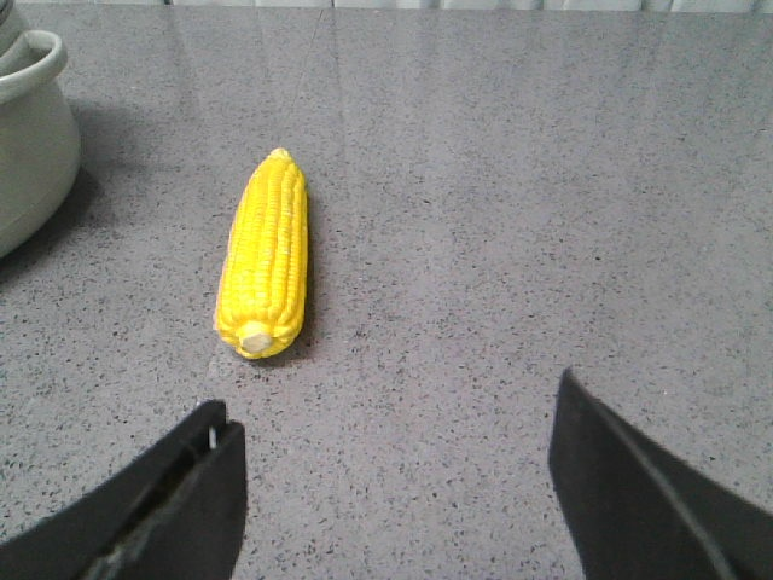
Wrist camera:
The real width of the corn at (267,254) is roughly 47 millimetres.
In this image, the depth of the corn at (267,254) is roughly 334 millimetres.
